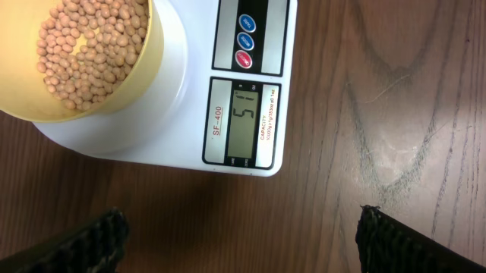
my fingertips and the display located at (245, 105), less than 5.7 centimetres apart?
No.
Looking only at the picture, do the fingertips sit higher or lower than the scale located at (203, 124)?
Lower.
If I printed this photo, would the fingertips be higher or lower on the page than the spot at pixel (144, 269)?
Higher.
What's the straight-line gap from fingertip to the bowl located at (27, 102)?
16.7 centimetres.
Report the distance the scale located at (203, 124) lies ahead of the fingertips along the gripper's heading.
10.8 centimetres.
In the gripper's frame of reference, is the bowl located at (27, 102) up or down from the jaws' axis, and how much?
2.2 centimetres up.
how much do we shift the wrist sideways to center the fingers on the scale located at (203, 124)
3.2 centimetres to the left.
